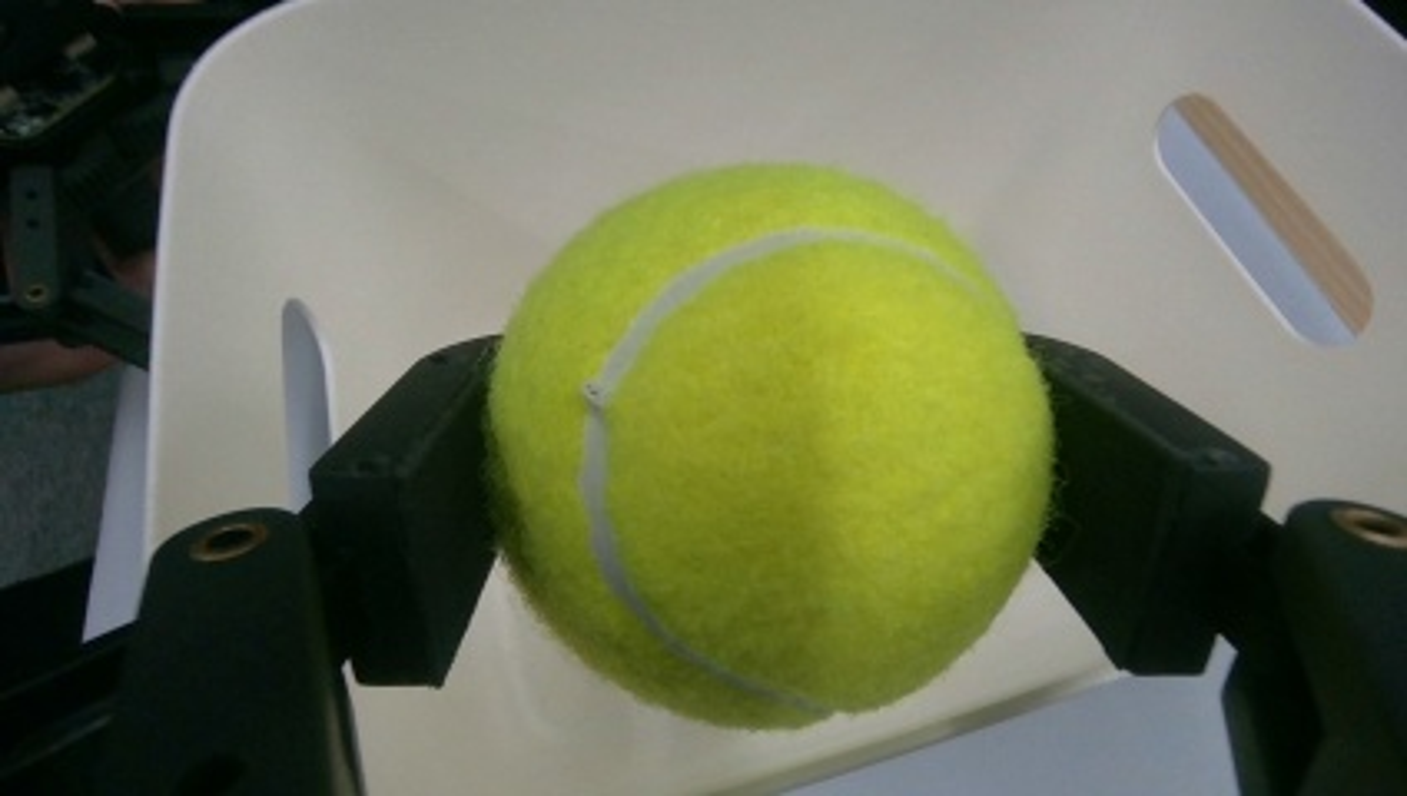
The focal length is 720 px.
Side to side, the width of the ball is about 63 mm.
